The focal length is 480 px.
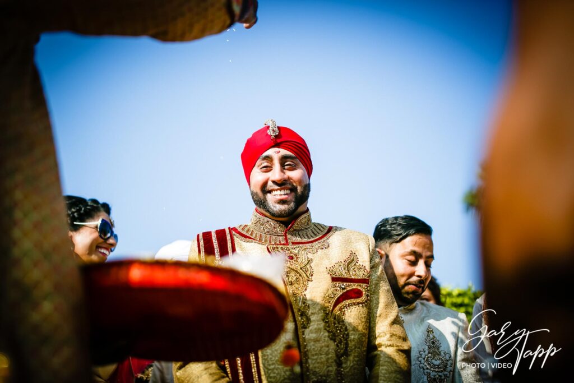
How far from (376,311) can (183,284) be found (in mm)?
1896

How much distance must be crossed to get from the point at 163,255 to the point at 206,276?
2815 mm

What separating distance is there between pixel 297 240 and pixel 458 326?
172 centimetres

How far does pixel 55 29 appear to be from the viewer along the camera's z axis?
1.40 meters

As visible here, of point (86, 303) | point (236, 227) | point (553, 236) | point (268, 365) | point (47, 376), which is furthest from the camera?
point (236, 227)

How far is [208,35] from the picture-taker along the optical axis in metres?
1.63

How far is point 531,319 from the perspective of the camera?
959 millimetres

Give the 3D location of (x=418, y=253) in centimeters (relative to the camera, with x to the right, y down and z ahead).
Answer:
(111, 53, 404)

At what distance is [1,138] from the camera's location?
4.03 ft

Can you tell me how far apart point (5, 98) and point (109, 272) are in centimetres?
59

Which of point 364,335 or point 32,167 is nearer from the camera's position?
point 32,167

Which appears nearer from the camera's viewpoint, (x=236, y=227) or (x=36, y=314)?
(x=36, y=314)

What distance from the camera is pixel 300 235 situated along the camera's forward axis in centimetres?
347

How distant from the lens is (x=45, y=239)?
124cm

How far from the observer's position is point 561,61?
97 cm

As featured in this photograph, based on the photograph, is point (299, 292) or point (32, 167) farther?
point (299, 292)

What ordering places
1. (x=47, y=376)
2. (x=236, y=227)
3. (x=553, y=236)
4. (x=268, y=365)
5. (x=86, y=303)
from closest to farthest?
(x=553, y=236) → (x=47, y=376) → (x=86, y=303) → (x=268, y=365) → (x=236, y=227)

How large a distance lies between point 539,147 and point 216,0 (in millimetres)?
1093

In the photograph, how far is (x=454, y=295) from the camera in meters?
6.67

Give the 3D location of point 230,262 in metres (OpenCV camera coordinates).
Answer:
(-0.34, 0.43, 2.88)

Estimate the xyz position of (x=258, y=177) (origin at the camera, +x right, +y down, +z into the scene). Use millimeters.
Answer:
(-210, -104, 3553)

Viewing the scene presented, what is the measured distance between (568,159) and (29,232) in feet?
4.12

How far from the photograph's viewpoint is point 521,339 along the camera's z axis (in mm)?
1109
